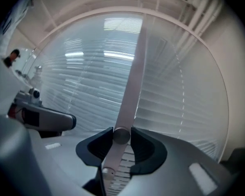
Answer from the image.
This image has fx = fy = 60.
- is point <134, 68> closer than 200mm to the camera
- Yes
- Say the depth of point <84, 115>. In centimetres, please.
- That's 14.8cm.
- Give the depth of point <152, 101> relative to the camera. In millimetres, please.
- About 153mm from the camera.
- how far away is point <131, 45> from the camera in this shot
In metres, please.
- I'd estimate 0.204m.
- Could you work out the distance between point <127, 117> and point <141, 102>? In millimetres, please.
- They're about 60mm apart.
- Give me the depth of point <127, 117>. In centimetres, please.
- It's roughly 11.2cm from the lens.
